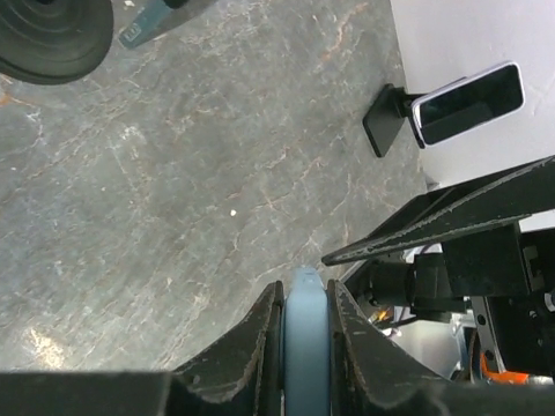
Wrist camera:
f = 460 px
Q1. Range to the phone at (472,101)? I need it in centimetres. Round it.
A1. 62 centimetres.

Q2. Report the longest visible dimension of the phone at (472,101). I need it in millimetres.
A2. 152 millimetres.

